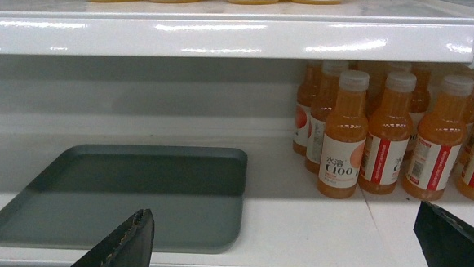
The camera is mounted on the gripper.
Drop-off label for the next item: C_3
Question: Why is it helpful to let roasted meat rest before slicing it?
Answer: Resting lets the juices settle back into the meat, so less runs out when it is cut.

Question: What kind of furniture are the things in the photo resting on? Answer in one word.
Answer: Shelf

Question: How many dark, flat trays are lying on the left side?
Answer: There is one dark, flat tray on the left side.

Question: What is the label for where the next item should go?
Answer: C_3

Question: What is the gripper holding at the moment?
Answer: The gripper isn't holding anything.

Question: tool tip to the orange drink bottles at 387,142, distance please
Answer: 42.4 cm

